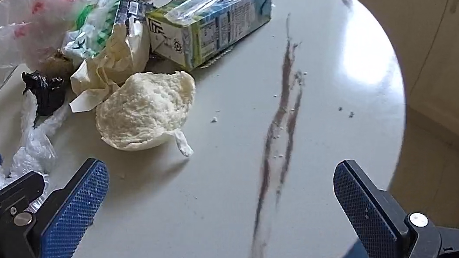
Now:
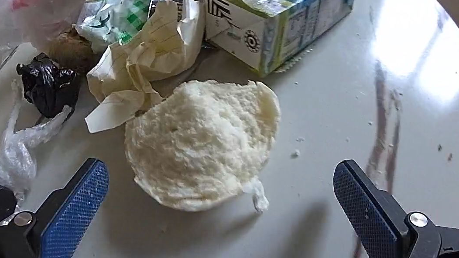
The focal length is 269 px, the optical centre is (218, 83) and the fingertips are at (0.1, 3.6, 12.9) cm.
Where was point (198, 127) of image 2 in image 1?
[139, 98]
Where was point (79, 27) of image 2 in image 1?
[63, 50]
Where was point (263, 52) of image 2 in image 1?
[185, 52]
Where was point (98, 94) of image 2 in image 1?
[78, 91]
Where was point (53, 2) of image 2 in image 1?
[43, 33]
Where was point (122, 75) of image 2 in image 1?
[94, 79]
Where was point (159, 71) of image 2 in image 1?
[117, 70]
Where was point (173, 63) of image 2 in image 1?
[125, 64]
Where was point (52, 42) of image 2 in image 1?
[43, 62]
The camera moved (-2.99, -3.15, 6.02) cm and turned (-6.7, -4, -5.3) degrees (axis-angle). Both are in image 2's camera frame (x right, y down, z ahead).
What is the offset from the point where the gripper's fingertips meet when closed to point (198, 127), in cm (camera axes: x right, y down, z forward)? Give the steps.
Match in image 1: (139, 98)
Lens distortion: small
Without the rotation = (139, 98) rotated by (6.7, 4, 5.3) degrees = (159, 60)
Parallax in y = 60 - 127 = -67 px
Pixels from centre = 60 - 83 = -23 px
Depth = (focal length * move down - pixels from centre * move ahead) / parallax = (269 * (-3.15) - (-23) * 6.02) / (-67) = (-847.35 - (-138.46)) / (-67) = -708.89 / (-67) = 10.6 cm
Right of the camera = (x - centre x) * depth / focal length = (198 - 218) * 10.6 / 269 = -0.8 cm
Down from the camera = (y - centre y) * depth / focal length = (127 - 83) * 10.6 / 269 = 1.7 cm
Offset = (right, down, depth) - fingertips = (-0.8, 1.7, 10.6) - (0.1, 3.6, 12.9) = (-0.9, -1.9, -2.3) cm
Is that point where the fingertips would close? no
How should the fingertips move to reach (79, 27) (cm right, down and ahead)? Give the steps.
Match in image 1: (63, 50)
Lens distortion: too large to triangulate
Estimated depth ~ 15.4 cm
Right of the camera ~ -9.0 cm
Down from the camera ~ -3.6 cm
Offset = (right, down, depth) - fingertips = (-9.0, -3.6, 15.4) - (0.1, 3.6, 12.9) = (-9.1, -7.2, 2.5) cm
Is that point where the fingertips would close? no
